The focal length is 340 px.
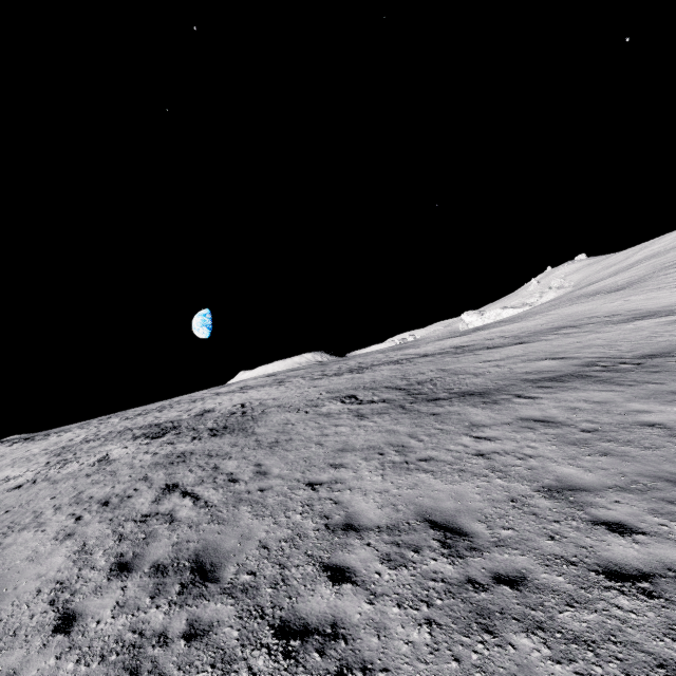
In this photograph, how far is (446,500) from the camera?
6.48 m

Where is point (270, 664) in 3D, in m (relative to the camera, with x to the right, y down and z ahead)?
(-0.75, 3.65, 3.77)

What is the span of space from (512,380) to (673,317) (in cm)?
1588

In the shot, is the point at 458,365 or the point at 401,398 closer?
the point at 401,398

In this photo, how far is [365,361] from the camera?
133 ft

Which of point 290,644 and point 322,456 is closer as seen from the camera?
point 290,644

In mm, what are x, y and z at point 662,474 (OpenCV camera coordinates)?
(5837, 2458, 6074)

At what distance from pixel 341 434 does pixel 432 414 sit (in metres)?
3.41

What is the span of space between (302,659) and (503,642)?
2.18 m

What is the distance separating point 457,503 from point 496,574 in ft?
6.00

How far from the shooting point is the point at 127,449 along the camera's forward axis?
711 inches

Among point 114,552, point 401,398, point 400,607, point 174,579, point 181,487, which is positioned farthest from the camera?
point 401,398

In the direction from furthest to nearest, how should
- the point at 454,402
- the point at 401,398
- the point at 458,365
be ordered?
the point at 458,365, the point at 401,398, the point at 454,402

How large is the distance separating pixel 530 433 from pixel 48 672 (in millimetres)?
10061

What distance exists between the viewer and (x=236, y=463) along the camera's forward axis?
1109cm

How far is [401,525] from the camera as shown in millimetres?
5938

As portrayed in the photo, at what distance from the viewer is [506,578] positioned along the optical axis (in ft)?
14.4

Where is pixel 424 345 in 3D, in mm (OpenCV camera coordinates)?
(11389, 1048, 44719)

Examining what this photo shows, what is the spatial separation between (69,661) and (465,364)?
21.1 metres

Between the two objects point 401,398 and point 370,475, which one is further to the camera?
point 401,398

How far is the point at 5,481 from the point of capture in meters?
18.4

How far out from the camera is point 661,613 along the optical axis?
358 cm

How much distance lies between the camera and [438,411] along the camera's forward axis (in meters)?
12.6
